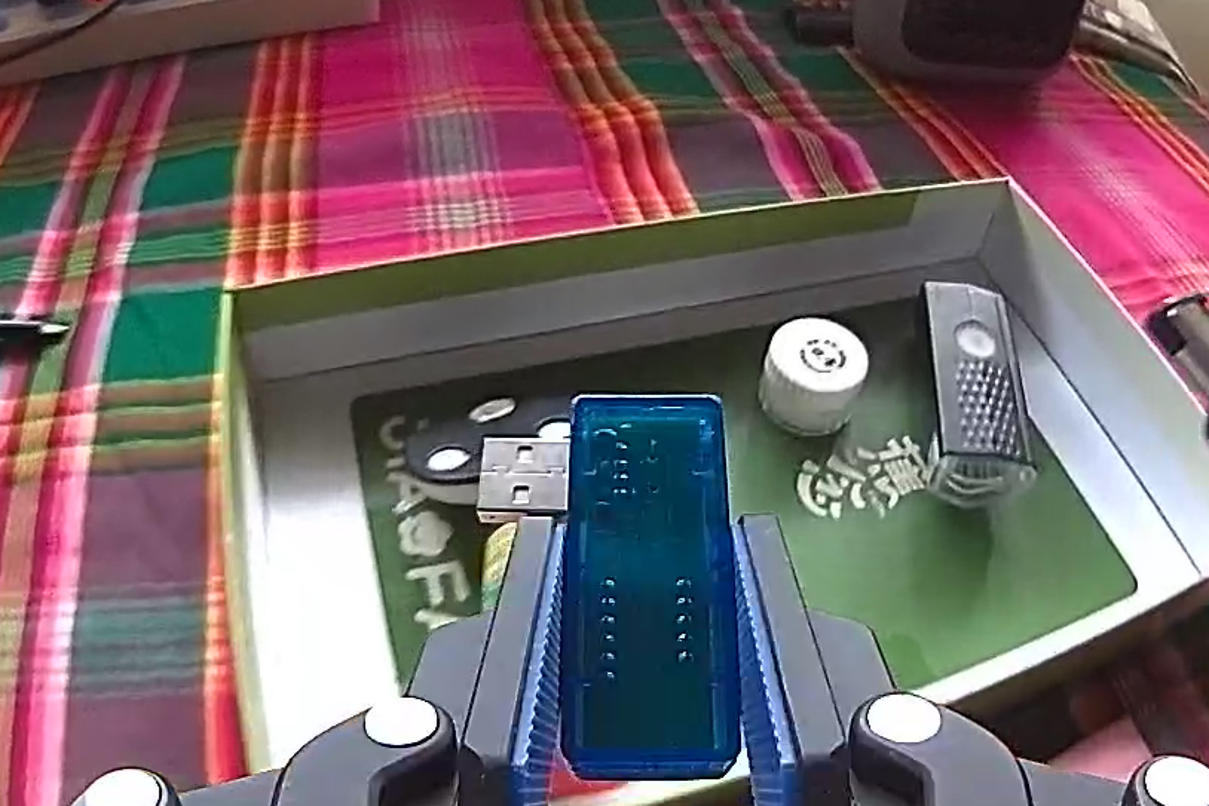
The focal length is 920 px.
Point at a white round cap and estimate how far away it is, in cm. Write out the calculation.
Location: (813, 371)
Opposite edges: (793, 433), (831, 319)
Apparent size = √((831 - 793)² + (433 - 319)²) = 120 px
Physical size ≈ 3.3 cm
Distance = focal length · physical size / apparent size = 920 · 3.3 / 120 = 25.3 cm
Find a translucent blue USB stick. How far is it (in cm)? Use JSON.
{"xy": [646, 587], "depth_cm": 11.3}
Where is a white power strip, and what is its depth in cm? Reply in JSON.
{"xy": [143, 6], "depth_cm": 35.7}
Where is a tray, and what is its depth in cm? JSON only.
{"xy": [1092, 389], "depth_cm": 25.4}
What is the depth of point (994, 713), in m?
0.181
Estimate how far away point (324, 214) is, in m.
0.294
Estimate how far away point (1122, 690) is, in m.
0.190
